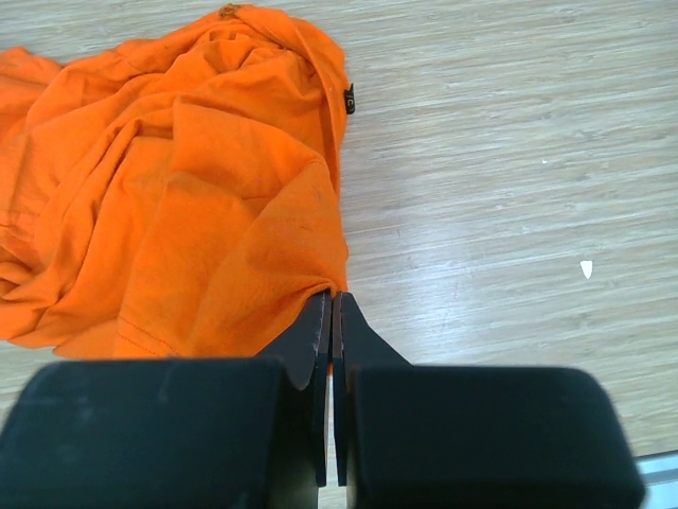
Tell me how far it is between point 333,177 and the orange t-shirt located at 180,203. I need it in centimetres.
approximately 10.0 centimetres
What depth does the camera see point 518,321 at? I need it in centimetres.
approximately 31.8 centimetres
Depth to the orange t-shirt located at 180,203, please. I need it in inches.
approximately 10.0 inches
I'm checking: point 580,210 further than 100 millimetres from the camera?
yes
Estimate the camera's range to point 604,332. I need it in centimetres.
approximately 32.0 centimetres
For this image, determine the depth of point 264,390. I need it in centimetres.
approximately 3.5 centimetres
